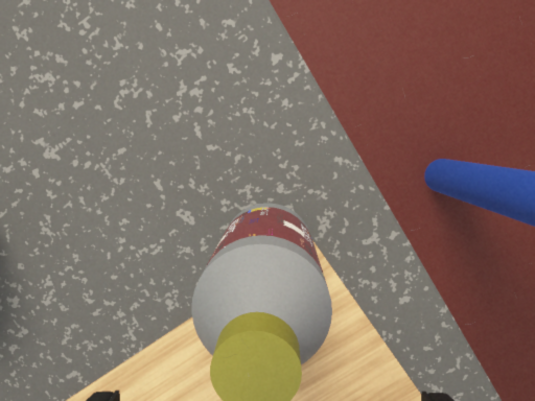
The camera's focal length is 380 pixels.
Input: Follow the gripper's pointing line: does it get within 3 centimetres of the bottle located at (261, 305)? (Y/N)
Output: Y
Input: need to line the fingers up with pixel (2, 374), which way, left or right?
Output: left
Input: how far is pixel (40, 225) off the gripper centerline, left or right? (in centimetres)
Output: 16.3 centimetres left
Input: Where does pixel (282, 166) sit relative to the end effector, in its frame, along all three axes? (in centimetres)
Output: 0.8 centimetres right, 6.2 centimetres up, 15.1 centimetres forward
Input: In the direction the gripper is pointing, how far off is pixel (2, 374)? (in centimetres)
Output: 15.8 centimetres
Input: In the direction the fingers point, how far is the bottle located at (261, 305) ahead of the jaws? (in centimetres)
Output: 2.6 centimetres
